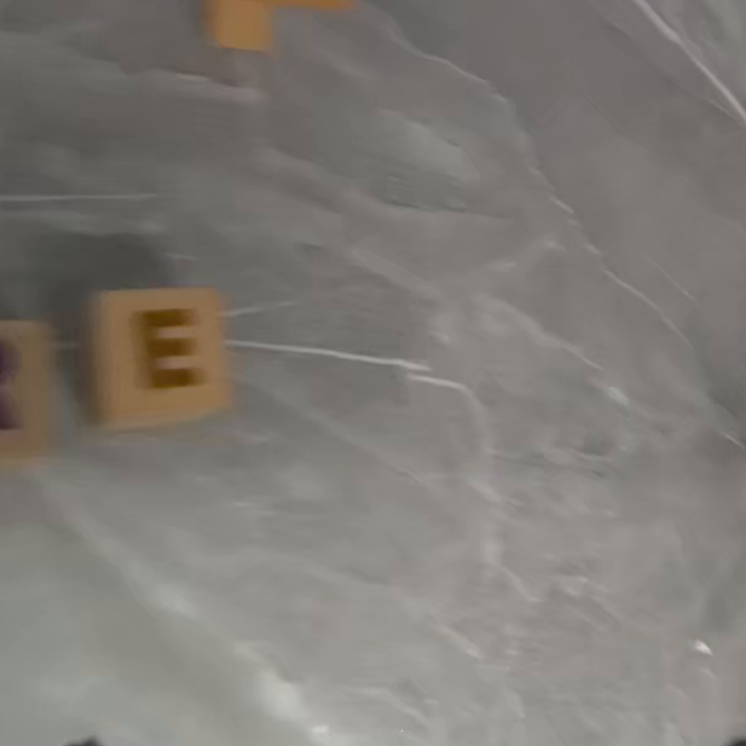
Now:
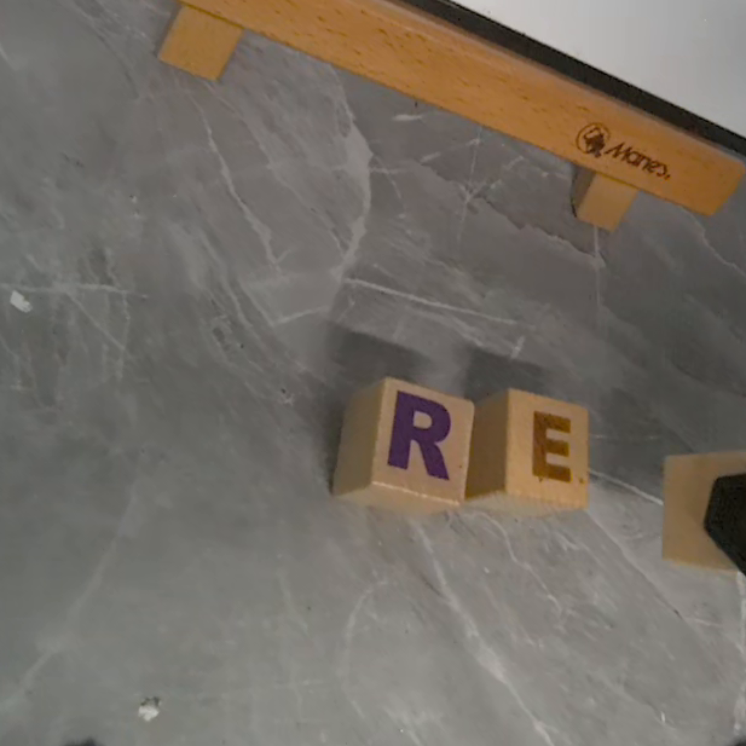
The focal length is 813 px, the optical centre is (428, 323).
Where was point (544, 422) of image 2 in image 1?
[154, 322]
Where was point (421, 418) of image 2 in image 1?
out of view
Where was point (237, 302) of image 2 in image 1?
out of view
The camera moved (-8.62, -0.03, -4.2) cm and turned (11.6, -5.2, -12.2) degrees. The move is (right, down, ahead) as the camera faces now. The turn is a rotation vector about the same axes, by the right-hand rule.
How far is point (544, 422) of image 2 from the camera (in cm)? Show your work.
Same point in image 1: (154, 322)
Lens distortion: small
Without the rotation = (154, 322) rotated by (-11.6, 5.2, 12.2) degrees = (219, 435)
Shift in x = 219 - 544 = -325 px
Pixels from centre = 219 - 428 = -209 px
Depth = (focal length · move right - pixels from centre · move ahead) / shift = (813 · (-8.62) - (-209) · (-4.2)) / (-325) = (-7008.06 - 877.8) / (-325) = -7885.86 / (-325) = 24.3 cm
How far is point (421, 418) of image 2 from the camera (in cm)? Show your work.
Same point in image 1: out of view, so can't triangulate
Depth ≈ 22.5 cm
